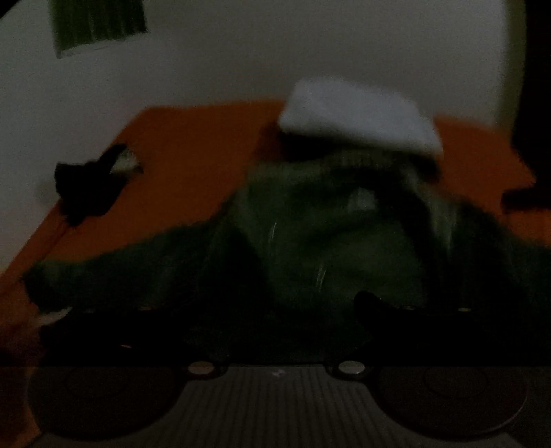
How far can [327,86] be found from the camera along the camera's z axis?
1.736 ft

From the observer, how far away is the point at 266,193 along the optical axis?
0.392 meters

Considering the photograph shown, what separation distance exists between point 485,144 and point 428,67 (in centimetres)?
49.5

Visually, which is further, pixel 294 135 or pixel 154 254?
pixel 294 135

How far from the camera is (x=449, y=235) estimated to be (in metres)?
0.313

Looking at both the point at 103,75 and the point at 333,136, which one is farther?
the point at 103,75

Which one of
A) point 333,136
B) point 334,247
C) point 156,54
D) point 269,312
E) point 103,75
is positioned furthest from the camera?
point 156,54

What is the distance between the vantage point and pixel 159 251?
0.340 meters

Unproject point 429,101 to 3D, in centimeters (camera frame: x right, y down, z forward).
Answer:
(68.5, -59.3, 87.9)

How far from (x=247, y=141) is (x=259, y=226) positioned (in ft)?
1.218

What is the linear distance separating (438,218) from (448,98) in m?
0.954

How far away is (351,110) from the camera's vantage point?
1.491ft

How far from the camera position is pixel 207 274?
297 millimetres

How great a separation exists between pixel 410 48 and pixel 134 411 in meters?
1.216

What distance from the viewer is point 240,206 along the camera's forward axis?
0.355 metres

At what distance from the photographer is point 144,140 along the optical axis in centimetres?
72.4

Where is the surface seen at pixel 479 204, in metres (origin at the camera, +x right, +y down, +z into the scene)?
(0.412, -0.060, 0.397)

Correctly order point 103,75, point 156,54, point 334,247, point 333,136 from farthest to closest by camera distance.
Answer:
1. point 156,54
2. point 103,75
3. point 333,136
4. point 334,247

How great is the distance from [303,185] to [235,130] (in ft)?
1.166

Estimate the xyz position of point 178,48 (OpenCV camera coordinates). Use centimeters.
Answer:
(-43.4, -81.8, 84.2)

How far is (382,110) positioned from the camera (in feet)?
1.506

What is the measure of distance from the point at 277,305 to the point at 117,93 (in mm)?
982

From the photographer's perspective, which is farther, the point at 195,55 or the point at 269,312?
the point at 195,55
